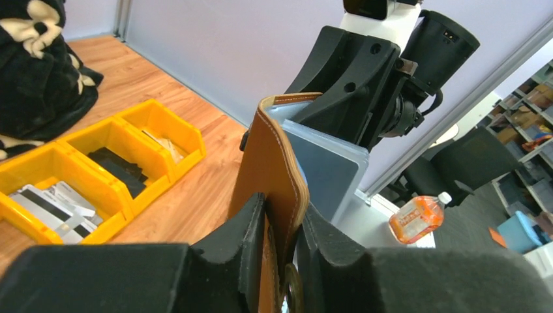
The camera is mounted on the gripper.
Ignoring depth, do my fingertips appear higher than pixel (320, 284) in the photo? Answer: Yep.
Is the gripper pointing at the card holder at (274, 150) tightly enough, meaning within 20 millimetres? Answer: Nope.
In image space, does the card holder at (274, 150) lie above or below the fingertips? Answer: Above.
